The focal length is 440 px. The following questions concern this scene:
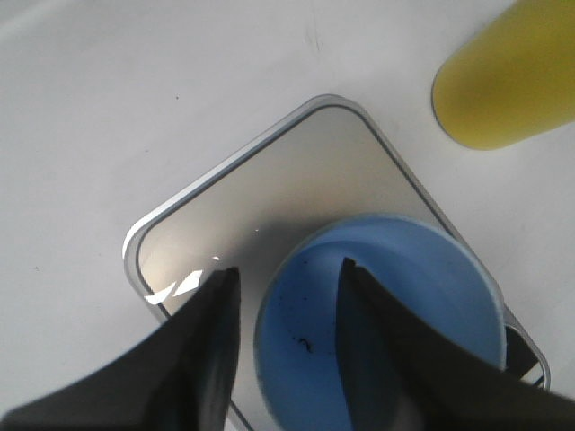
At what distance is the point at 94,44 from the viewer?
0.246 metres

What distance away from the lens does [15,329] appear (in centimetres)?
22.7

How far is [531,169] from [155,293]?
0.739 ft

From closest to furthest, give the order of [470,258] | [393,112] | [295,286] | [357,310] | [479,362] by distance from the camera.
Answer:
[479,362]
[357,310]
[470,258]
[295,286]
[393,112]

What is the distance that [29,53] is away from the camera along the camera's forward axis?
0.794 feet

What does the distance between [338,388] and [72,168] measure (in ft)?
0.576

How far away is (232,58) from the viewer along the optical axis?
0.834ft

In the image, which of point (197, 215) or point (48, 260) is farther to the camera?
point (48, 260)

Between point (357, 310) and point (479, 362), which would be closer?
point (479, 362)

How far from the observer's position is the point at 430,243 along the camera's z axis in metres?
0.142

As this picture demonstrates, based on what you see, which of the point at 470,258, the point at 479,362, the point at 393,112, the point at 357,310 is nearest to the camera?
the point at 479,362

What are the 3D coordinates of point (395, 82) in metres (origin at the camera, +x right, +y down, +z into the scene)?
(0.064, -0.068, 0.264)

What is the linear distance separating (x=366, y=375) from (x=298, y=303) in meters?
0.109

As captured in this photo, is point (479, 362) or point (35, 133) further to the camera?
point (35, 133)

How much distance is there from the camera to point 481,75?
218 mm

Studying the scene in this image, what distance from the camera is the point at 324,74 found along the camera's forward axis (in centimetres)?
26.0

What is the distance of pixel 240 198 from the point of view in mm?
209

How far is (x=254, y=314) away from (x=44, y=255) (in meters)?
0.117

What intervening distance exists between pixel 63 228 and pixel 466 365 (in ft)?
0.721

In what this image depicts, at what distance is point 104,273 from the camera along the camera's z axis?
0.234m

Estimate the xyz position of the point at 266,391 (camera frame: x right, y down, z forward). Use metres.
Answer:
(-0.006, 0.054, 0.121)

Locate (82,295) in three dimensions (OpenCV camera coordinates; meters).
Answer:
(-0.108, 0.052, 0.232)

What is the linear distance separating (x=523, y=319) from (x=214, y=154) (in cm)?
20.1
